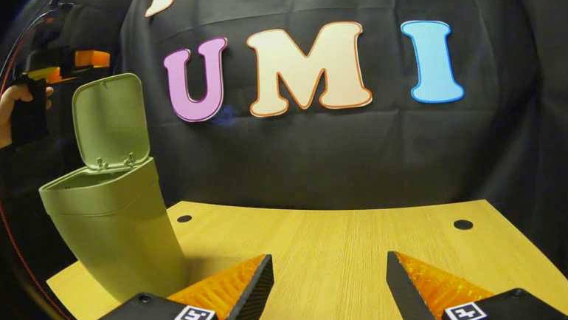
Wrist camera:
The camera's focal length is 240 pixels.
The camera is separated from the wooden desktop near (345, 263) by 45.0 centimetres.
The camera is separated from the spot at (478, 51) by 46.9 centimetres.
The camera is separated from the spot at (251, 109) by 72.6 centimetres.
